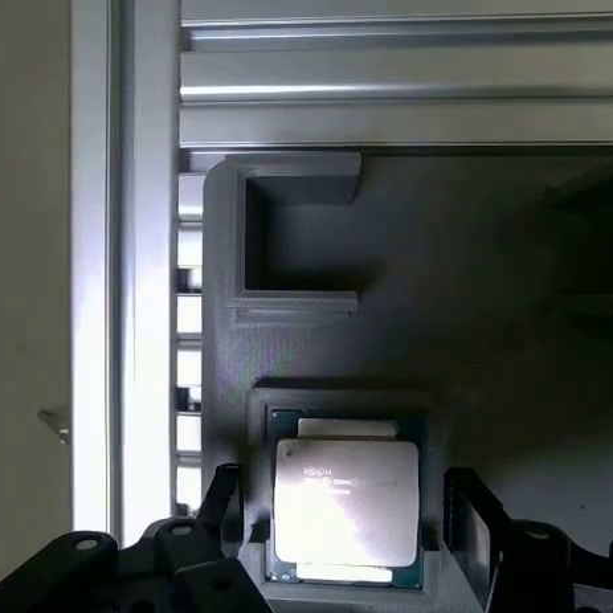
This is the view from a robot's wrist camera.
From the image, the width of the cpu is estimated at 4.2 cm.
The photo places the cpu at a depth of 14.8 cm.
